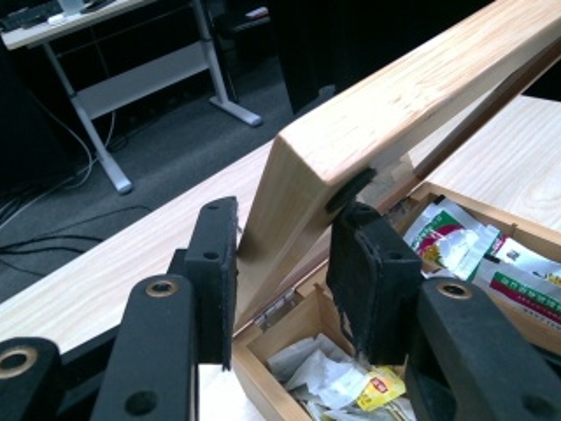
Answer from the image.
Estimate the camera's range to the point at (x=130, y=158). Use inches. 76.9
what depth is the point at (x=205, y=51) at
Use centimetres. 200.4
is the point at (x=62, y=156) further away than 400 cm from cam no
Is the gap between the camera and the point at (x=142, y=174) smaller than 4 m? yes
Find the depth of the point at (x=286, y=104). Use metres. 2.133
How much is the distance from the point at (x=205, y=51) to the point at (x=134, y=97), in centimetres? 45.5
